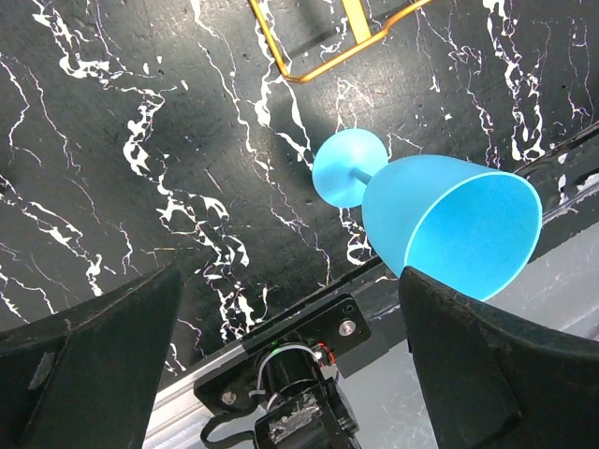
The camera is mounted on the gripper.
The camera is separated from the spot at pixel (431, 21) by 12.1 in.
The spot at pixel (180, 60) has a depth from the camera of 10.6 in.
By my estimate, the spot at pixel (502, 212) is 8.4 in from the camera.
From the viewpoint of this photo, the spot at pixel (91, 70) is 10.1 in away.
The distance between the lens and the spot at pixel (109, 54) is 10.1 in.
In this image, the depth of the spot at pixel (177, 338) is roughly 14.2 in.
The camera's distance to the spot at pixel (483, 85) comes out to 13.5 in.
